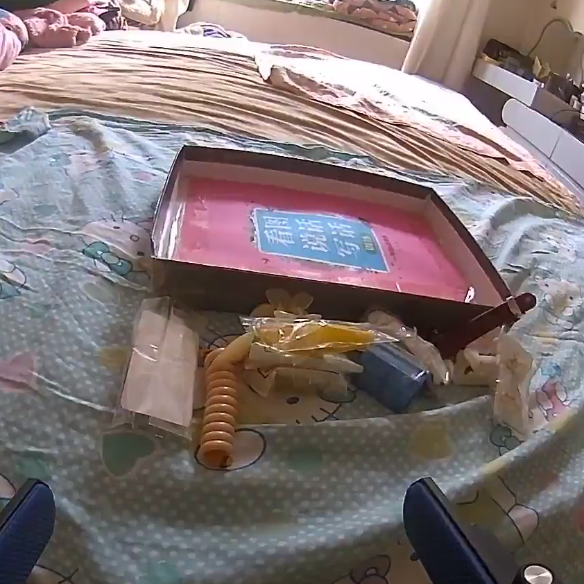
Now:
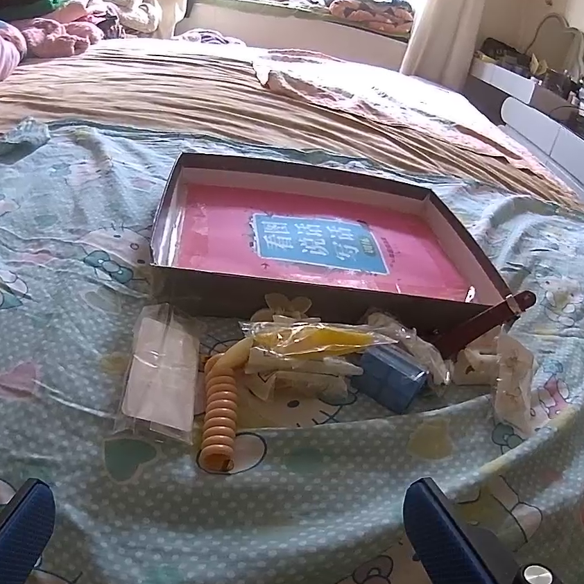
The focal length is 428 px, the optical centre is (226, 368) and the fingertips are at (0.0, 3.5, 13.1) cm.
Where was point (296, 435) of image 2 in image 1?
[296, 432]
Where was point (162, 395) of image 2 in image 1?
[161, 390]
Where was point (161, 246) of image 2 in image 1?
[161, 239]
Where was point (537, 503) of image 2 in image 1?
[534, 506]
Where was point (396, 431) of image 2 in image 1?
[396, 430]
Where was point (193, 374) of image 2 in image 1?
[193, 369]
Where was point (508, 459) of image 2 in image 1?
[506, 461]
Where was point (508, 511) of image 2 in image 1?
[505, 513]
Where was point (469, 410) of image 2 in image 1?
[468, 410]
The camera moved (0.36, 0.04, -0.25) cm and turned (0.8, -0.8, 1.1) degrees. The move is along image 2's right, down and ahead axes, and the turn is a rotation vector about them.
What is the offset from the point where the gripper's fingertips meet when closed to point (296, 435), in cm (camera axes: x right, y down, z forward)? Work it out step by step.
Match in image 1: (296, 432)
Lens distortion: small
With the camera's turn undone = (296, 432) rotated by (-0.8, 0.8, -1.1) degrees = (304, 437)
Parallax in x = 304 - 296 = 8 px, too small to triangulate
Depth by eye ~ 23.2 cm
Right of the camera = (x - centre x) * depth / focal length = (296 - 226) * 23.2 / 428 = 3.8 cm
Down from the camera = (y - centre y) * depth / focal length = (435 - 368) * 23.2 / 428 = 3.6 cm
From the fingertips = (right, down, depth) - fingertips = (3.8, 3.6, 23.2) - (0.0, 3.5, 13.1) = (3.8, 0.1, 10.1) cm
Would closing now pinch that exact spot? no
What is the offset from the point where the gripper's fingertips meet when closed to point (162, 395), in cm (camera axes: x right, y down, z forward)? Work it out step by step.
Match in image 1: (161, 390)
Lens distortion: small
With the camera's turn undone = (161, 390) rotated by (-0.8, 0.8, -1.1) degrees = (168, 397)
Parallax in x = 168 - 162 = 6 px, too small to triangulate
Depth by eye ~ 23.2 cm
Right of the camera = (x - centre x) * depth / focal length = (162 - 226) * 23.2 / 428 = -3.5 cm
Down from the camera = (y - centre y) * depth / focal length = (395 - 368) * 23.2 / 428 = 1.5 cm
From the fingertips = (right, down, depth) - fingertips = (-3.5, 1.5, 23.2) - (0.0, 3.5, 13.1) = (-3.5, -2.0, 10.1) cm
Would closing now pinch that exact spot? no
